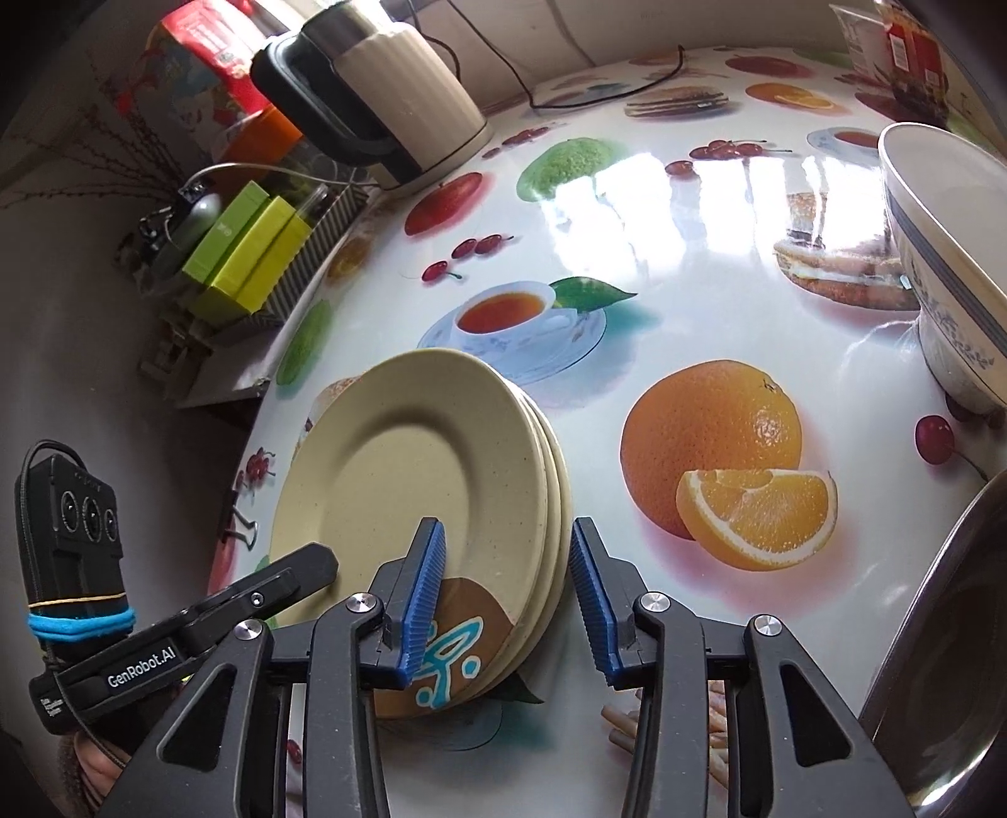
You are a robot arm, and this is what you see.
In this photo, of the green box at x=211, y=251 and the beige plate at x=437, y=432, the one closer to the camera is the beige plate.
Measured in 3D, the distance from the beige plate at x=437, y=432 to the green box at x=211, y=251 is 17.7 inches.
